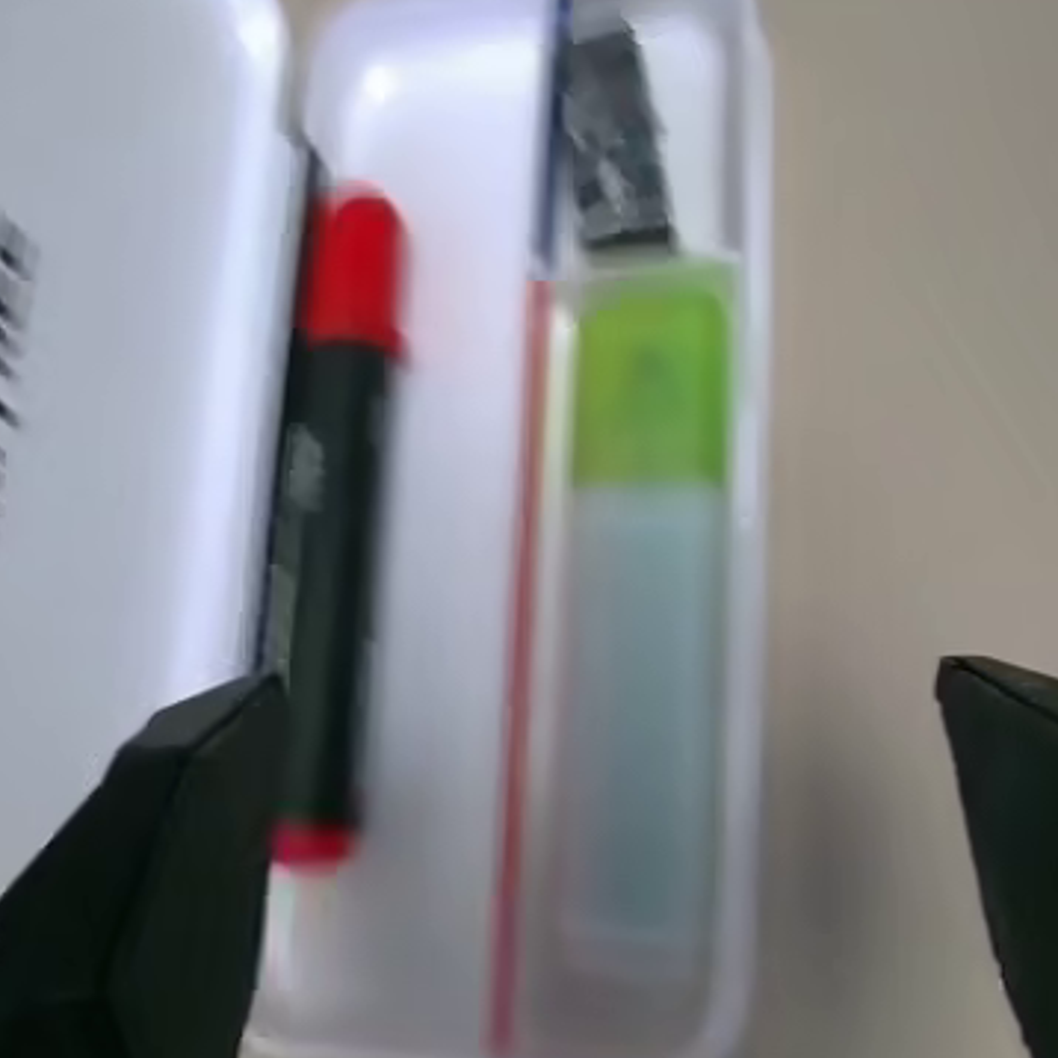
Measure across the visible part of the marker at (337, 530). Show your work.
True size ≈ 1.7 cm
Edges: (274, 525), (374, 534)
Size in pixels = √((374 − 274)² + (534 − 525)²) = 100 px
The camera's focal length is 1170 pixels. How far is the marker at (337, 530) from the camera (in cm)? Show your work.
Depth = focal length × true size / size in pixels = 1170 × 1.7 / 100 = 19.9 cm
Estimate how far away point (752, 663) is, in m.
0.189
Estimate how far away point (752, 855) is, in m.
0.182
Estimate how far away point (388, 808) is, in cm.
19.5
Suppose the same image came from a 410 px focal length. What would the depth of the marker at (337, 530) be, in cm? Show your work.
Depth = focal length × true size / size in pixels = 410 × 1.7 / 100 = 7.0 cm
